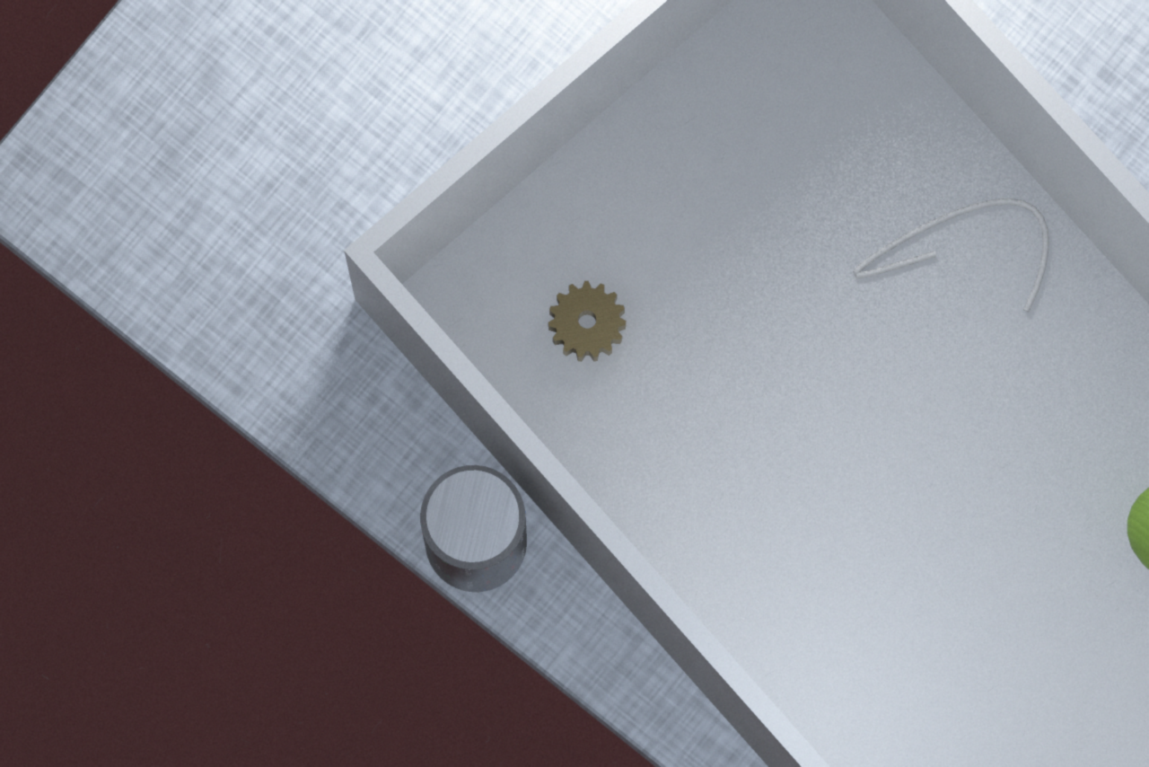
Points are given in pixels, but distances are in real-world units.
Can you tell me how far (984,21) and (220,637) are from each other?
124.6cm

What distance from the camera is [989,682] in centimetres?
333.9

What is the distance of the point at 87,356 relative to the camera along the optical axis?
430.9 cm

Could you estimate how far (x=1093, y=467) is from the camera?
3362mm

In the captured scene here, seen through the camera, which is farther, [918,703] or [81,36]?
[81,36]

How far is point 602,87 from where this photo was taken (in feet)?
10.92

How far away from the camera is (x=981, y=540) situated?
335.4 cm

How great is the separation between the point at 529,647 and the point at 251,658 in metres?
0.95

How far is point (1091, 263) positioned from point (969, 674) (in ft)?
0.93

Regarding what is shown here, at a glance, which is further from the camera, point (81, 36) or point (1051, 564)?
point (81, 36)

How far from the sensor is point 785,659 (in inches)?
131.54

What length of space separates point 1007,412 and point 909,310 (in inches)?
3.64

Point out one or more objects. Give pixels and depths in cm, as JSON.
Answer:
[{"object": "can", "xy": [474, 528], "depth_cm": 323.5}]

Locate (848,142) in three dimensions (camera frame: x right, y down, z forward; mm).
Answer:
(180, -158, 3397)

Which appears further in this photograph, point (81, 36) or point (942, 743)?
point (81, 36)

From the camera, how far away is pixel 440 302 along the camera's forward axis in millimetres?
3379

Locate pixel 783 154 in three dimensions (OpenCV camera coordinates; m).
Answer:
(0.137, -0.150, 3.396)

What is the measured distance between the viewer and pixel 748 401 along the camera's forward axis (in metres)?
3.37
